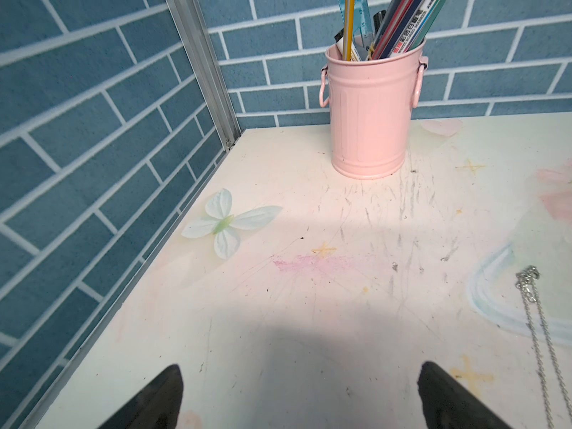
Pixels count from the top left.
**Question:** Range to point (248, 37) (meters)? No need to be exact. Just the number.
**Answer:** 0.36

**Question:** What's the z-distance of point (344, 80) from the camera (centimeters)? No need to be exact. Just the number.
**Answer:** 23

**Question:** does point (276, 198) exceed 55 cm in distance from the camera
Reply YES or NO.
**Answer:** NO.

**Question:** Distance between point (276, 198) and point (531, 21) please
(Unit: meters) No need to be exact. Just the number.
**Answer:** 0.34

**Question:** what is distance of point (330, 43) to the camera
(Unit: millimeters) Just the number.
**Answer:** 341

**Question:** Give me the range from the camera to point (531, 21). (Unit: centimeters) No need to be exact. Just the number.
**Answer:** 27

